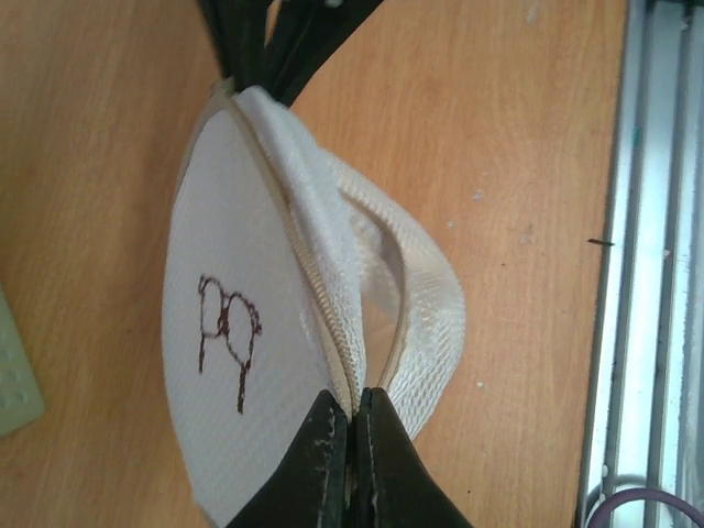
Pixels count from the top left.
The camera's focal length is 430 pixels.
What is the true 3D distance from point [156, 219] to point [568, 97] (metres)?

about 0.326 metres

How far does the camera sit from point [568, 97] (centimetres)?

about 33.2 centimetres

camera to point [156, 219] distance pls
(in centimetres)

about 31.3 centimetres

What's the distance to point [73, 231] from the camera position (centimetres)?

about 31.1 centimetres

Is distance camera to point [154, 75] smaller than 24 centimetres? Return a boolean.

false

